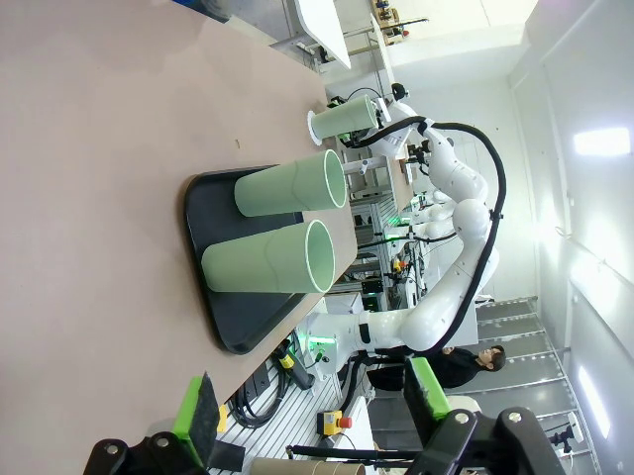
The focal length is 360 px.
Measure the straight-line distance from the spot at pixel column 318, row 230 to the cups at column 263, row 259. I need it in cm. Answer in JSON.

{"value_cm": 8.0}

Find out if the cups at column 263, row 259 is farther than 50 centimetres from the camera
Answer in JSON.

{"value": false}

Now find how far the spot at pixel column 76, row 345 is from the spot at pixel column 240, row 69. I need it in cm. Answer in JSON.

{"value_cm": 54.0}

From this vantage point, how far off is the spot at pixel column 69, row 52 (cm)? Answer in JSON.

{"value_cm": 26.9}

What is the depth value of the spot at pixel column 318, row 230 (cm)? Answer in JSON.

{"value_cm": 44.1}

